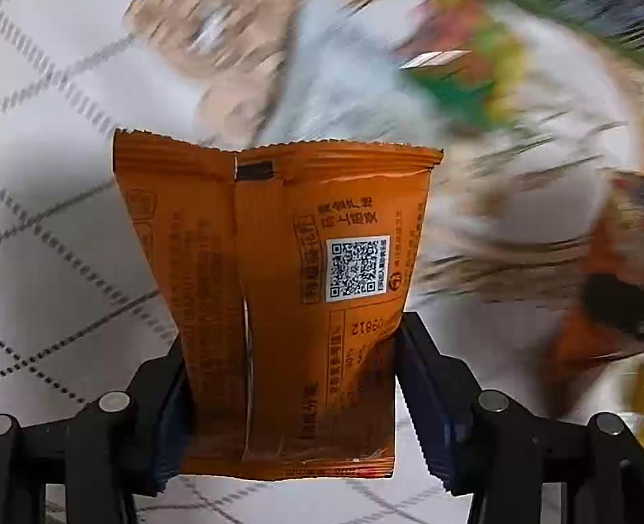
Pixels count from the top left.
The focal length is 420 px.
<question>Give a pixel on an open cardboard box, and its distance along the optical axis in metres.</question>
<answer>I don't see any open cardboard box in this image.</answer>
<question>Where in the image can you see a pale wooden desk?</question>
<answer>There isn't a pale wooden desk in this view.</answer>
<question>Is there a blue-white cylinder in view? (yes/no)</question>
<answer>no</answer>
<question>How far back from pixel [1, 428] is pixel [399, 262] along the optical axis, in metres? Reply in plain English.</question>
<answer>Depth difference is 0.03 metres.</answer>
